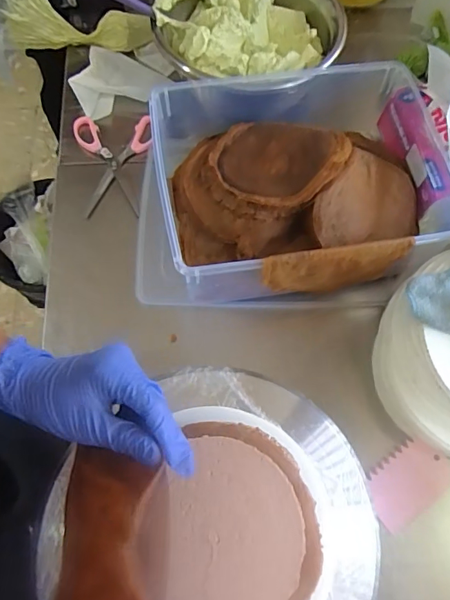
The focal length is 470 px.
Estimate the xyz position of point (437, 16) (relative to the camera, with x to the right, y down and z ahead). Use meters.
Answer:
(0.359, -0.479, 0.758)

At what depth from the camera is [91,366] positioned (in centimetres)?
31.2

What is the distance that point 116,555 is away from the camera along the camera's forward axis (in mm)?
324

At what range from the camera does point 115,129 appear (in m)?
0.877

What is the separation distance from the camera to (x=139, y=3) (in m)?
0.668

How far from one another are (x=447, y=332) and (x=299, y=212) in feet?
0.747

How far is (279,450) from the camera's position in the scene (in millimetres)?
418

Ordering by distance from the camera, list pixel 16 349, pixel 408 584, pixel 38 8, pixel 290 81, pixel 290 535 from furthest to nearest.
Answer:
pixel 38 8 > pixel 290 81 > pixel 408 584 > pixel 290 535 > pixel 16 349

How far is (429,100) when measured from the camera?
627 mm

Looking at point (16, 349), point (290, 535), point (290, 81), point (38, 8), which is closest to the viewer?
point (16, 349)

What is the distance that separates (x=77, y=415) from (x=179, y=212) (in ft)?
1.361

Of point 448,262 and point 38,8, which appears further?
point 38,8

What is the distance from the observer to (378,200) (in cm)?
62.8

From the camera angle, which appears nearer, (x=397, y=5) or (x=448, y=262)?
(x=448, y=262)

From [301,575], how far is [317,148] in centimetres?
47.5

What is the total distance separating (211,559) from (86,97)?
0.703 metres

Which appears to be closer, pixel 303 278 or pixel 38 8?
pixel 303 278

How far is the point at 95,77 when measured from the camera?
0.756 m

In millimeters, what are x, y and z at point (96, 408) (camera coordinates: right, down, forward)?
(-82, 70, 308)

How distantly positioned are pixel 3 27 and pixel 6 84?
1145mm

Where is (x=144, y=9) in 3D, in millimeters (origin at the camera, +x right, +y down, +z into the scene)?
(-115, -423, 678)

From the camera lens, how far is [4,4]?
0.768m

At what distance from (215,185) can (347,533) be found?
431 millimetres
